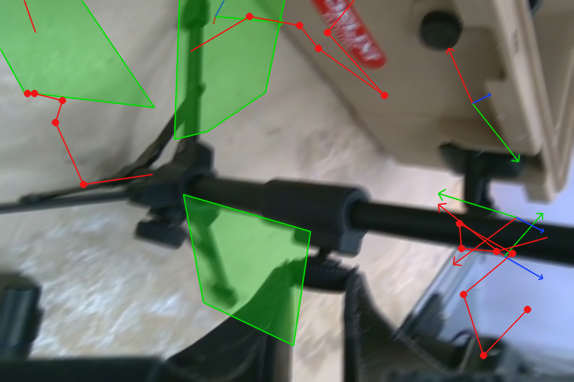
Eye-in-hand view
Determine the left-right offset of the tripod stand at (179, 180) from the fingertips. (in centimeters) left: 6.4cm
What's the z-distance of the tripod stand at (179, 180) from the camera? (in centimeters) 18.3cm
